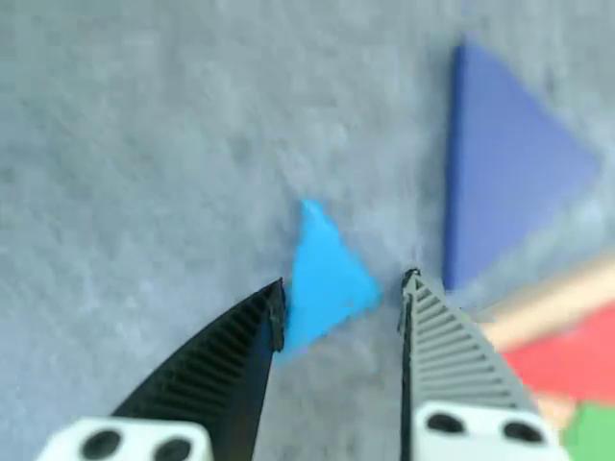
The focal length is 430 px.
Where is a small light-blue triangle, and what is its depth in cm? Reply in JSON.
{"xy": [323, 279], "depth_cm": 12.5}
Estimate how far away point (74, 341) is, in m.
0.138
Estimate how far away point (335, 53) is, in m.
0.108
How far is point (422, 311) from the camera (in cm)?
10.5
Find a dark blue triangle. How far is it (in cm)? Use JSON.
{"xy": [509, 173], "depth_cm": 11.3}
